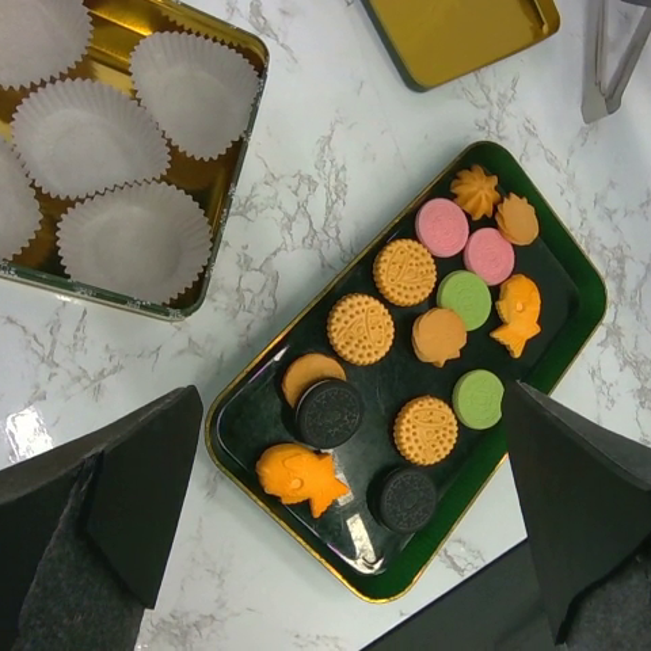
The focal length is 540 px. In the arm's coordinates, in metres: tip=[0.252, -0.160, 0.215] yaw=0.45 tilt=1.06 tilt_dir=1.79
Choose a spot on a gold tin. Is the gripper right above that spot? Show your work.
Gold tin: at (190, 174)
Going straight down, the gripper lands at: (233, 395)
Offset right in the picture: about -0.033 m
Offset up in the picture: about 0.127 m
Picture right, in the arm's axes = (cos(yaw), sin(yaw)) = (cos(0.45), sin(0.45)) = (0.900, 0.435)
Picture up, in the arm's axes = (-sin(yaw), cos(yaw)) = (-0.435, 0.900)
Move = offset right * picture right + offset up * picture up = -0.033 * (0.900, 0.435) + 0.127 * (-0.435, 0.900) = (-0.085, 0.100) m
New position = tip + move = (0.252, -0.160) + (-0.085, 0.100) = (0.167, -0.060) m
Length of the move = sqrt((-0.085)^2 + 0.100^2) = 0.131 m
Lined up (within 0.02 m)? 0.131 >= 0.02, so no
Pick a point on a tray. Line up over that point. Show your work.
Tray: at (244, 427)
Going straight down, the gripper lands at: (233, 395)
Offset right in the picture: about 0.009 m
Offset up in the picture: about -0.020 m
Picture right, in the arm's axes = (cos(yaw), sin(yaw)) = (cos(0.45), sin(0.45)) = (0.900, 0.435)
Picture up, in the arm's axes = (-sin(yaw), cos(yaw)) = (-0.435, 0.900)
Move = offset right * picture right + offset up * picture up = 0.009 * (0.900, 0.435) + (-0.020) * (-0.435, 0.900) = (0.017, -0.014) m
New position = tip + move = (0.252, -0.160) + (0.017, -0.014) = (0.269, -0.174) m
Length of the move = sqrt(0.017^2 + (-0.014)^2) = 0.022 m
Lined up to begin with (within 0.02 m)? 0.022 >= 0.02, so no
